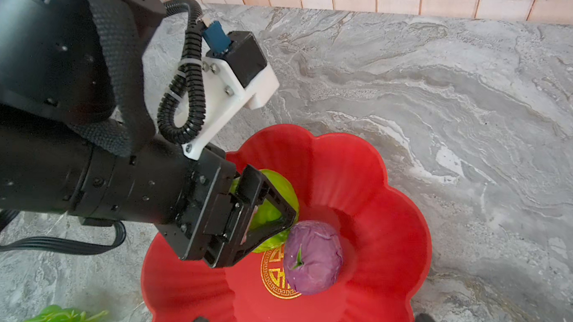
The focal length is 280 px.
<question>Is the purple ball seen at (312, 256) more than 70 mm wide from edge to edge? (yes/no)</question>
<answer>no</answer>
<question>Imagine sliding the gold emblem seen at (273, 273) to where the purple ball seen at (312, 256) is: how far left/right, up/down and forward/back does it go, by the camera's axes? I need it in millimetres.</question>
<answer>right: 38 mm, up: 31 mm, back: 50 mm</answer>
